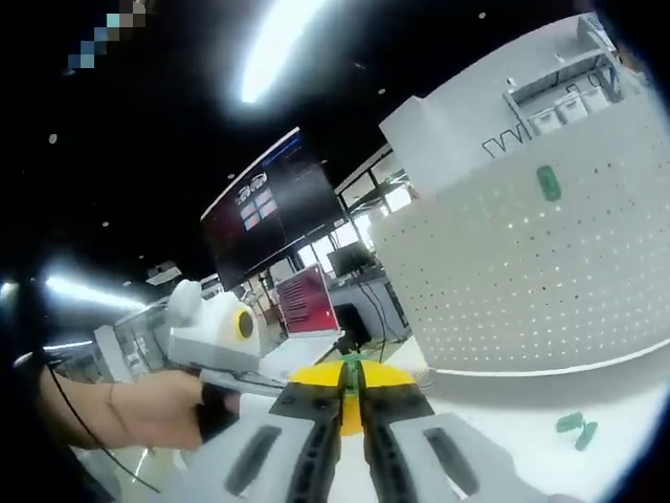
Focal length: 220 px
<question>Could you work out the distance between the surface at column 319, row 198 and the surface at column 266, row 318? Use a full sentence.</question>
<answer>The distance from the surface at column 319, row 198 to the surface at column 266, row 318 is 4.32 meters.</answer>
<question>Guess how far the surface at column 440, row 144 is from the lens. Use a full sentence.</question>
<answer>The surface at column 440, row 144 appears at a camera distance of 2.34 meters.</answer>
<question>Could you tell me how far apart the surface at column 425, row 144 and the surface at column 318, row 325 really are? Use a full sentence.</question>
<answer>The real-world distance between the surface at column 425, row 144 and the surface at column 318, row 325 is approximately 2.64 meters.</answer>
<question>how far is it the surface at column 369, row 347 to the surface at column 440, row 144
Use a full sentence.</question>
<answer>The surface at column 369, row 347 and the surface at column 440, row 144 are 2.66 meters apart.</answer>
<question>the camera and the surface at column 318, row 325 more than 0.4 meters apart? True or false?</question>
<answer>True.</answer>
<question>Roughly how much farther back than the surface at column 403, row 190 is the surface at column 266, row 318? Use a full sentence.</question>
<answer>Subtracting the depth of the surface at column 403, row 190 from that of the surface at column 266, row 318 gives 0.61 meters.</answer>
